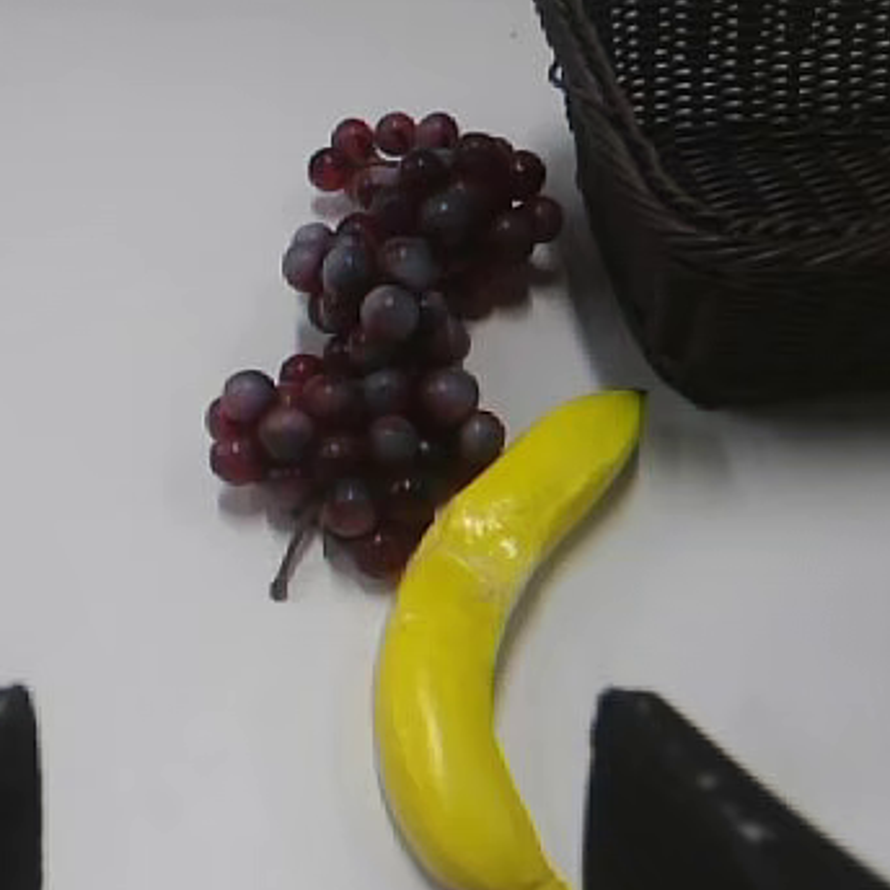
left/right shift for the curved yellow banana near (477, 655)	right 5 cm
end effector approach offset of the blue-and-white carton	no blue-and-white carton in this image
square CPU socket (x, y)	square CPU socket not visible
